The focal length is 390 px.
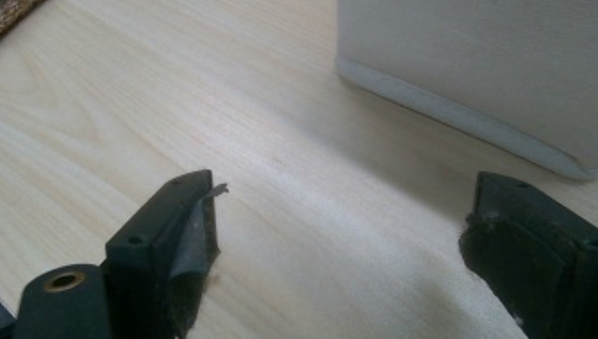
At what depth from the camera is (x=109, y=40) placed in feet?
0.63

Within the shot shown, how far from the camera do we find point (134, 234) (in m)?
0.07

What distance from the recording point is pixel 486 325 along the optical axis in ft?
0.38

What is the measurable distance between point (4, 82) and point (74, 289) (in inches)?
6.91

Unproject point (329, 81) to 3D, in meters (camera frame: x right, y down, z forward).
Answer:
(0.013, -0.037, 0.164)

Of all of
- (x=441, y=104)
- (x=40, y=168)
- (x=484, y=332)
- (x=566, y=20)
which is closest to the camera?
(x=566, y=20)

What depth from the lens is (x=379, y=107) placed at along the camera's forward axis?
0.506 ft

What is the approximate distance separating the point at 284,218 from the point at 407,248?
44 mm

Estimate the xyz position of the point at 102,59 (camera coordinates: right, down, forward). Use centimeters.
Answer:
(-9.3, -5.2, 18.5)

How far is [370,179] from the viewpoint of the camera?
0.14 meters

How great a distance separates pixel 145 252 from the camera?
65mm

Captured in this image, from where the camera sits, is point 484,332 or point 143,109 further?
point 143,109

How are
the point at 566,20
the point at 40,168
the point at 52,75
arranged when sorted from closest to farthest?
the point at 566,20
the point at 40,168
the point at 52,75

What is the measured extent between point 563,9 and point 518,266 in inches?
2.50

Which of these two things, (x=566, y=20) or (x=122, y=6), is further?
(x=122, y=6)

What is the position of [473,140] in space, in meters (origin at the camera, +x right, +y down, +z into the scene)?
(0.066, -0.011, 0.144)

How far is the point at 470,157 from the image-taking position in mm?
141

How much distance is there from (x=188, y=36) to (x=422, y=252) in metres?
0.14

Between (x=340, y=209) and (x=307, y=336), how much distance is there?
4.3 centimetres

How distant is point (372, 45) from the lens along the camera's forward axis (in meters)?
0.14

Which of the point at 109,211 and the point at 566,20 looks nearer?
the point at 566,20

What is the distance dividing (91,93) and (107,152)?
35mm

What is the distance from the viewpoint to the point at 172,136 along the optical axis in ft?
0.53
